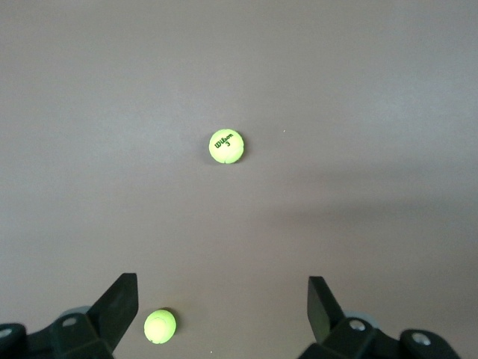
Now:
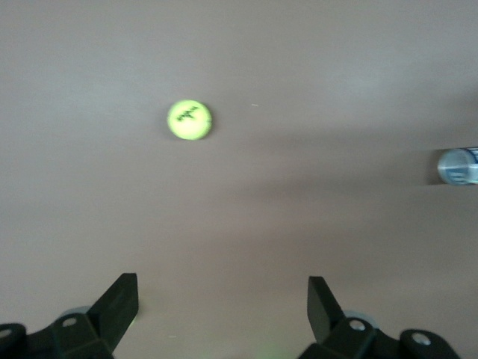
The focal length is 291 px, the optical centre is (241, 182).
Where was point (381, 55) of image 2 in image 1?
[403, 82]
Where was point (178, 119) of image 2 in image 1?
[217, 145]
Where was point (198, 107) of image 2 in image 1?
[234, 134]
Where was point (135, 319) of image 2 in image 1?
[175, 332]
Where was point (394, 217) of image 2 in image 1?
[429, 237]
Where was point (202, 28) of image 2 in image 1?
[237, 69]
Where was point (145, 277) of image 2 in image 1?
[185, 291]
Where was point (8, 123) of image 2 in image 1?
[79, 153]
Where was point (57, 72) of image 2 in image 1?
[118, 111]
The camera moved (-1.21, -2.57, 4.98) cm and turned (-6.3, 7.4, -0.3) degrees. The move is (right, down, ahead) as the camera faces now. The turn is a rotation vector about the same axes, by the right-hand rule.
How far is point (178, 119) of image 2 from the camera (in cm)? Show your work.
Match in image 1: (217, 145)
Lens distortion: small
Corrected for the turn = (217, 145) rotated by (6.3, -7.4, 0.3) degrees = (178, 111)
Parallax in y = 111 - 119 = -8 px, too small to triangulate
Depth ≈ 48.3 cm
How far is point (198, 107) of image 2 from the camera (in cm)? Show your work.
Match in image 1: (234, 134)
Lens distortion: small
Corrected for the turn = (234, 134) rotated by (6.3, -7.4, 0.3) degrees = (196, 99)
Parallax in y = 99 - 107 = -8 px, too small to triangulate
Depth ≈ 48.8 cm
